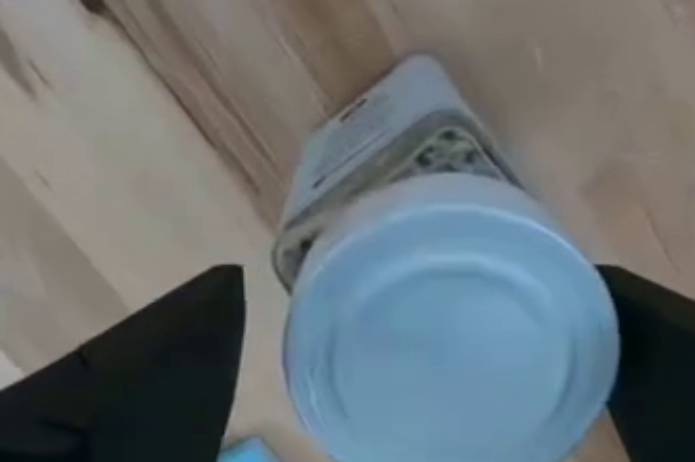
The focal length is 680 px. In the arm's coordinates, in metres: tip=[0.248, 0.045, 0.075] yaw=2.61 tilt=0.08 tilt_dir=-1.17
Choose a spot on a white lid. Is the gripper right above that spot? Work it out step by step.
White lid: at (454, 341)
Going straight down, the gripper lands at: (422, 285)
Gap right in the image ≈ 0.003 m
Gap up in the image ≈ 0.003 m
Image right, in the arm's axes = (cos(yaw), sin(yaw)) = (cos(2.61), sin(2.61)) = (-0.862, 0.507)
Image up, in the arm's axes = (-sin(yaw), cos(yaw)) = (-0.507, -0.862)
Move = gap right · image right + gap up · image up = 0.003 · (-0.862, 0.507) + 0.003 · (-0.507, -0.862) = (-0.004, -0.001) m
New position = tip + move = (0.248, 0.045) + (-0.004, -0.001) = (0.244, 0.044) m
Length of the move = √((-0.004)² + (-0.001)²) = 0.004 m
Lined up (within 0.02 m)? 0.004 < 0.02, so yes
